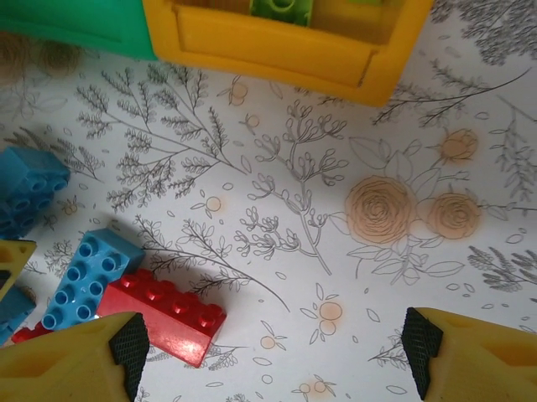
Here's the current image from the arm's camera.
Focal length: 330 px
Which is safer from a crop that removes the top part of the photo, the red lego at 183,324 or the blue lego at 105,255? Return JSON. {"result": "the red lego"}
If the frame stays fixed, which way must the picture move to put the blue lego at 105,255 in the centre, right or left? Return JSON. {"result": "right"}
